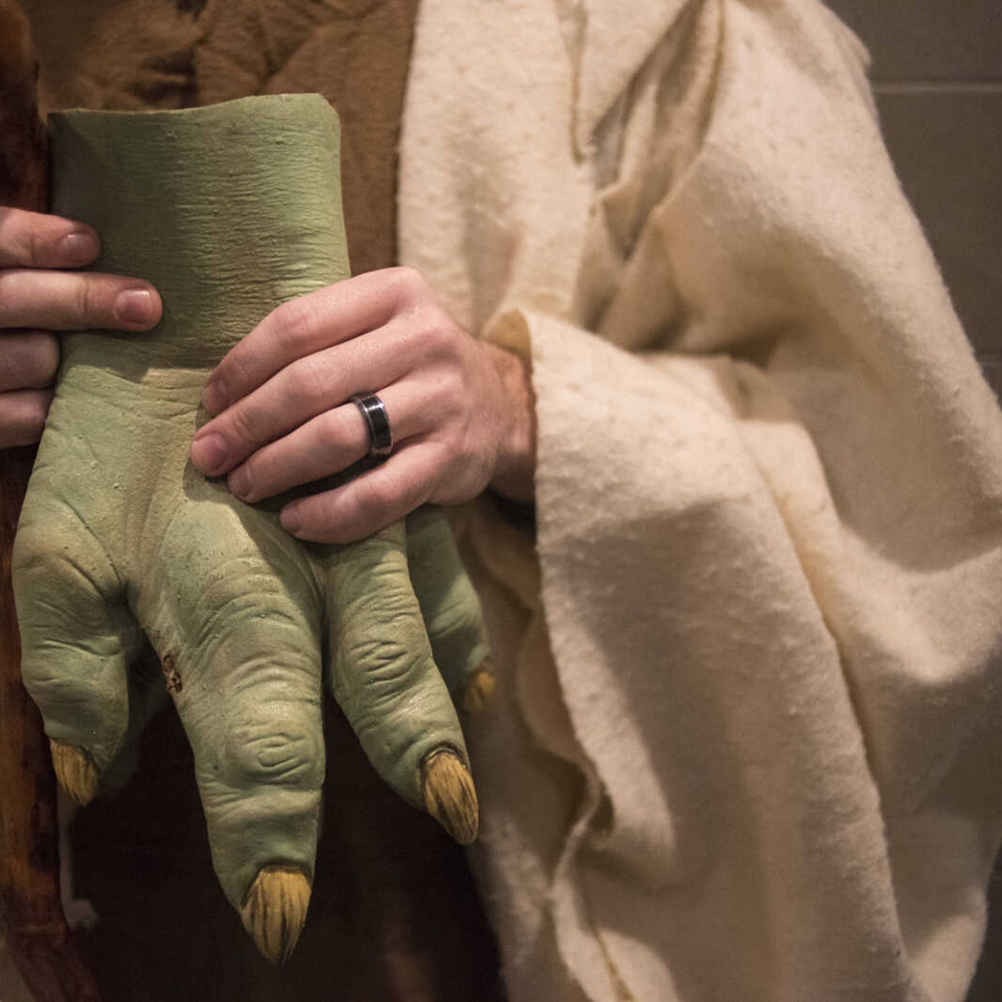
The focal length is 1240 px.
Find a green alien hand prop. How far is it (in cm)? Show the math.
Position in the image: (218, 545)
Edge pixels: (152, 113), (290, 948)
Size in the image = √((290 − 152)² + (948 − 113)²) = 846 px
Physical size ≈ 28.5 cm
Depth = focal length × physical size ÷ size in the image = 1240 × 28.5 ÷ 846 = 41.8 cm
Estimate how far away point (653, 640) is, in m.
0.54
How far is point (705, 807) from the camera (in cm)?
55.2
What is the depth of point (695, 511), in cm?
51.5
